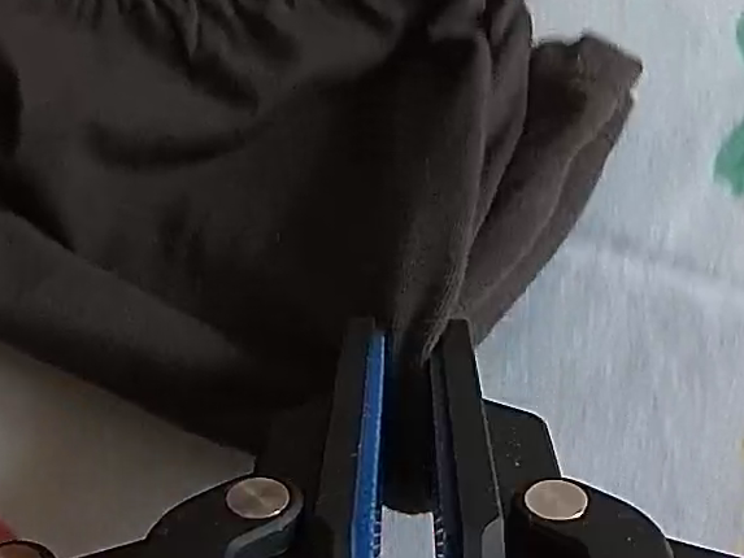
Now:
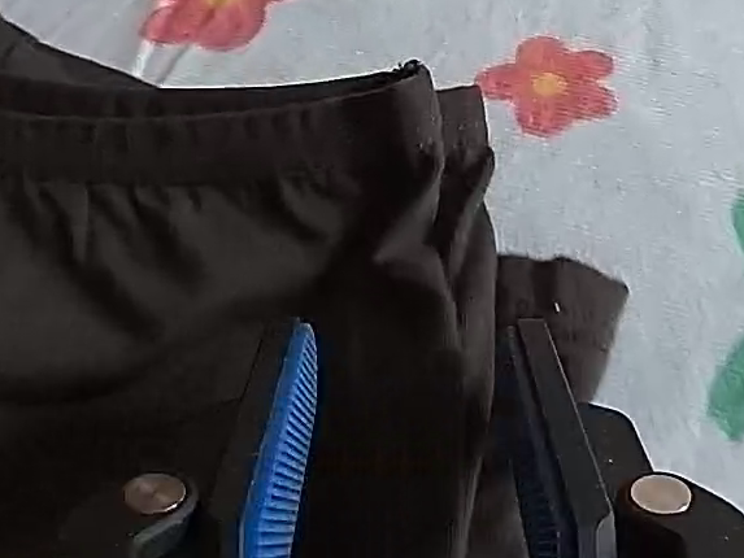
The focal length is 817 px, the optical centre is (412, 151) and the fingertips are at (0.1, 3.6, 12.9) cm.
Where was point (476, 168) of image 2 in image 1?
out of view
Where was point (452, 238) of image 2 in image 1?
[495, 18]
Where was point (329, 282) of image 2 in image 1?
[394, 63]
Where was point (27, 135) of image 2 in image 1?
out of view
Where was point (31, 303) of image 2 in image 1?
[149, 85]
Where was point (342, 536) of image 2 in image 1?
[398, 259]
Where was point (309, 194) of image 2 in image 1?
out of view
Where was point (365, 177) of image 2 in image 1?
out of view
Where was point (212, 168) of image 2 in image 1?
out of view
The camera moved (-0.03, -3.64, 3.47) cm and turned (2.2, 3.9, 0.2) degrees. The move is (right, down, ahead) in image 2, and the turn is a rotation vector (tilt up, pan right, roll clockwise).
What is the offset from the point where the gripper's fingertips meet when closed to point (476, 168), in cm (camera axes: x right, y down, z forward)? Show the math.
Same point in image 1: out of view, so can't triangulate
Depth by eye ≈ 16.1 cm
Right of the camera = (x - centre x) * depth / focal length = (476 - 412) * 16.1 / 817 = 1.3 cm
Down from the camera = (y - centre y) * depth / focal length = (168 - 151) * 16.1 / 817 = 0.3 cm
Offset = (right, down, depth) - fingertips = (1.3, 0.3, 16.1) - (0.1, 3.6, 12.9) = (1.2, -3.3, 3.2) cm
Is that point where the fingertips would close? no
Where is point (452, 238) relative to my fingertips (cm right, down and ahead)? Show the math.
Same point in image 1: (495, 18)
Lens distortion: small
With the camera's turn undone = (495, 18) rotated by (-2.2, -3.9, -0.2) degrees = (438, 50)
Parallax in y = 50 - 238 = -188 px
Pixels from centre = 50 - 151 = -101 px
Depth = (focal length * move down - pixels from centre * move ahead) / parallax = (817 * (-3.64) - (-101) * 3.47) / (-188) = (-2973.88 - (-350.47)) / (-188) = -2623.41 / (-188) = 14.0 cm
Right of the camera = (x - centre x) * depth / focal length = (452 - 412) * 14.0 / 817 = 0.7 cm
Down from the camera = (y - centre y) * depth / focal length = (238 - 151) * 14.0 / 817 = 1.5 cm
Offset = (right, down, depth) - fingertips = (0.7, 1.5, 14.0) - (0.1, 3.6, 12.9) = (0.6, -2.1, 1.1) cm
Is that point where the fingertips would close? no
